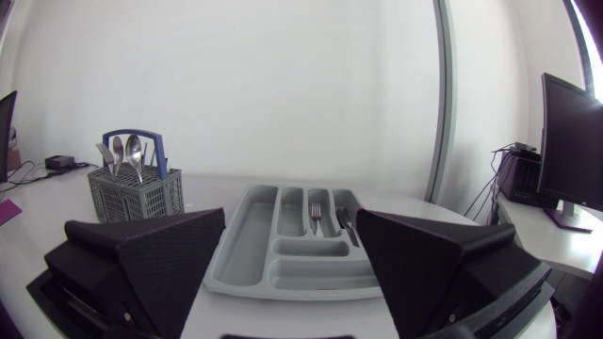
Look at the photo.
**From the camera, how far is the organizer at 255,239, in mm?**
407

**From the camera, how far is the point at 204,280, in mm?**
240

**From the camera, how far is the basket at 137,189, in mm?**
305

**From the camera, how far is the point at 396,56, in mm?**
748

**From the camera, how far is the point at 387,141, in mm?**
822

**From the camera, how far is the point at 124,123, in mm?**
731

